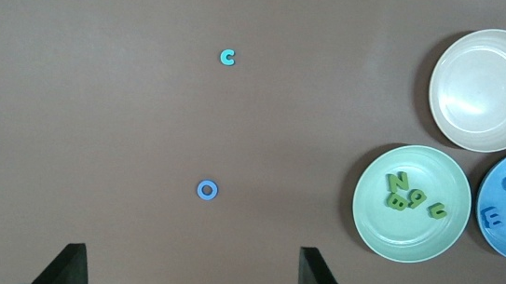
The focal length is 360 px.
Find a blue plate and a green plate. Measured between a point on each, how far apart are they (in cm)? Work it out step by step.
Blue plate: pixel (494, 207), depth: about 60.9 cm
Green plate: pixel (417, 233), depth: about 61.3 cm
Difference across the image: about 13.8 cm
Depth difference = 61.3 - 60.9 = 0.4 cm
Distance = sqrt(difference across the image^2 + depth difference^2) = sqrt(13.8^2 + 0.4^2) = 13.8 cm
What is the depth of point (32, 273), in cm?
60.8
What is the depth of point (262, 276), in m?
0.618
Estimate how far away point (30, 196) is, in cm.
59.8
